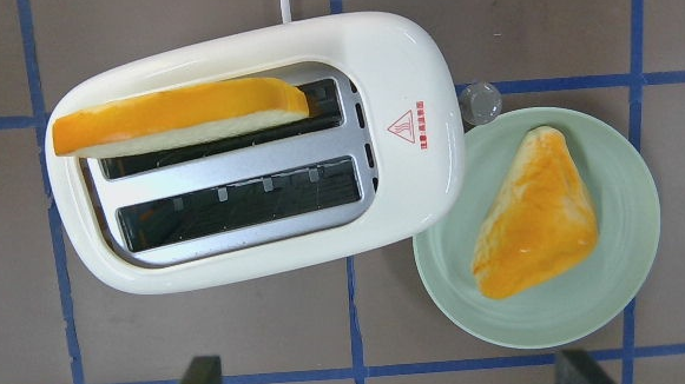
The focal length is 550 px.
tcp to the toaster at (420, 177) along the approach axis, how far I'd say 13.4 cm.
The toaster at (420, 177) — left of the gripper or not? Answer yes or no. no
